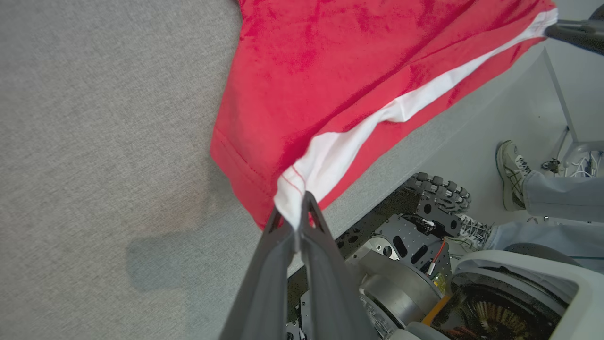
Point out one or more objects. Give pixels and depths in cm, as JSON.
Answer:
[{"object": "pale shoe", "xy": [510, 170], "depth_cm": 86.7}, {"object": "garment", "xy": [359, 71], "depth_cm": 21.7}]

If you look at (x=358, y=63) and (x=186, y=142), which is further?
(x=358, y=63)

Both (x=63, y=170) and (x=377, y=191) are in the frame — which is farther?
(x=377, y=191)

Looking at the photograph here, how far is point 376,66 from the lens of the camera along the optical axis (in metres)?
0.22

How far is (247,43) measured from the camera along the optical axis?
191 mm

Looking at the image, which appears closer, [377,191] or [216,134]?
[216,134]

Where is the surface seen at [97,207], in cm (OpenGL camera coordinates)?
(-14.7, -3.1, -16.5)

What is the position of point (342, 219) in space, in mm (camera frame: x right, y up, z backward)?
(45, -61, -257)

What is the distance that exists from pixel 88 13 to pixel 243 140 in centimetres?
14.6

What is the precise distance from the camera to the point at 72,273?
6.32 inches

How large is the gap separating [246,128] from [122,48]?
109 millimetres

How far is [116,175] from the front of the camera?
0.17m

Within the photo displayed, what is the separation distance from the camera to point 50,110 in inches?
5.99

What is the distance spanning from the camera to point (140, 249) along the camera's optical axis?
0.18 meters

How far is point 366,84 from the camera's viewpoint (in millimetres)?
217

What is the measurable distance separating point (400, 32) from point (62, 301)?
36.9 centimetres

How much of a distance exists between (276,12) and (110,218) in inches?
8.25

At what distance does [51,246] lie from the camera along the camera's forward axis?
0.15 metres
